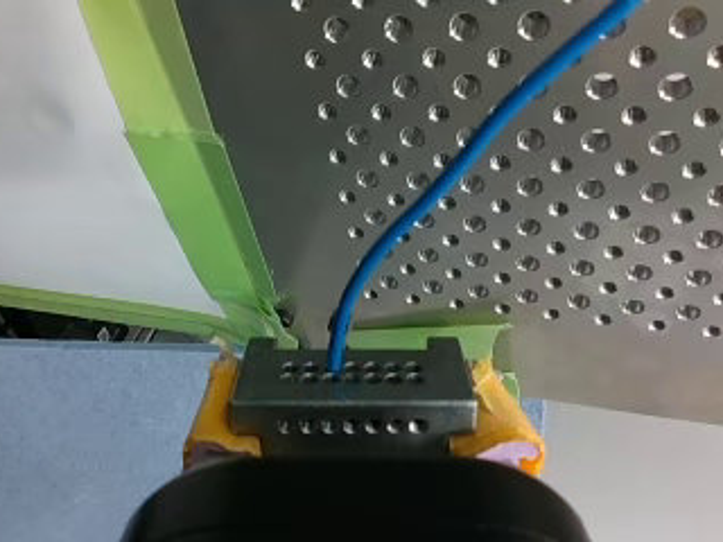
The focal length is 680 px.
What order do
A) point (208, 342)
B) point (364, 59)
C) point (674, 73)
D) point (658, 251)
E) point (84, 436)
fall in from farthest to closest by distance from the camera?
point (84, 436) → point (208, 342) → point (658, 251) → point (364, 59) → point (674, 73)

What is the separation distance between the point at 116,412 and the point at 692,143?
0.367 m

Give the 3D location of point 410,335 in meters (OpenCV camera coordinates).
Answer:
(0.024, 0.032, 0.336)

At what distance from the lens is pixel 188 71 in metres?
0.251

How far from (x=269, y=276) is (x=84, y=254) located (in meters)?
0.111

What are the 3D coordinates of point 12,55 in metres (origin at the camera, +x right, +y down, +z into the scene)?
(-0.139, -0.086, 0.271)

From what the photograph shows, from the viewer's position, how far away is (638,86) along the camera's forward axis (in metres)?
0.210

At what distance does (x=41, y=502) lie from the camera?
0.511 m

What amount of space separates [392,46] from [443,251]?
0.095 m

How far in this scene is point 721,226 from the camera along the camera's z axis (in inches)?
9.45

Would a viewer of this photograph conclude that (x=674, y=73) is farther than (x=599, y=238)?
No

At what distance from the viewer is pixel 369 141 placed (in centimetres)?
25.2

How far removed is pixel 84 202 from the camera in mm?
331

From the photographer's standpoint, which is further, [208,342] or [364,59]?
[208,342]

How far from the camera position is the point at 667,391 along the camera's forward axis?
1.040ft

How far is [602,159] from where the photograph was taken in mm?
232

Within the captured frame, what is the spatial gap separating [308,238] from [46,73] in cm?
12.5

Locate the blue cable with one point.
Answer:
(455, 172)

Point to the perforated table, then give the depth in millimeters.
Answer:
[649, 226], 251 millimeters
